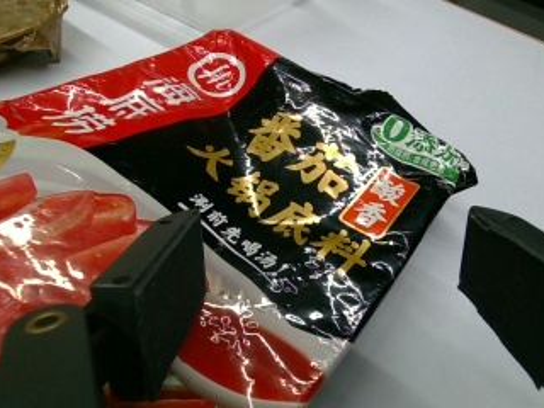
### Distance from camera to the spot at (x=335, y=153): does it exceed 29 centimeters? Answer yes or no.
no

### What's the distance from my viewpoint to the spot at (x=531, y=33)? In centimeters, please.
134.5 centimeters

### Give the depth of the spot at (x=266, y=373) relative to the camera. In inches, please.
3.7 inches

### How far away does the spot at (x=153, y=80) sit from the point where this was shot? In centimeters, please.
15.8 centimeters

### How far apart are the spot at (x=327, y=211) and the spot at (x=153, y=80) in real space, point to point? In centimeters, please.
9.3 centimeters

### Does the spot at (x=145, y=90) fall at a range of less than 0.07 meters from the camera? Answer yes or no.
no

